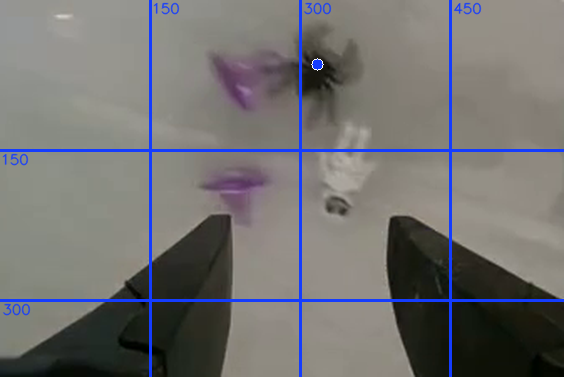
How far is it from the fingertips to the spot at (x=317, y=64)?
98 millimetres.
